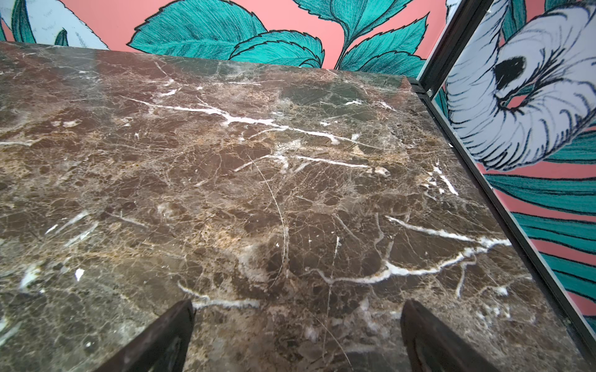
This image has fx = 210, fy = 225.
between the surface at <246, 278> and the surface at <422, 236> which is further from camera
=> The surface at <422, 236>
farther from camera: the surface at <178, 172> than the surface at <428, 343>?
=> Yes
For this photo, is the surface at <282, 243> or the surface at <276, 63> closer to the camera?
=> The surface at <282, 243>
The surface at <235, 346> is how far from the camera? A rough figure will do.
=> 13cm
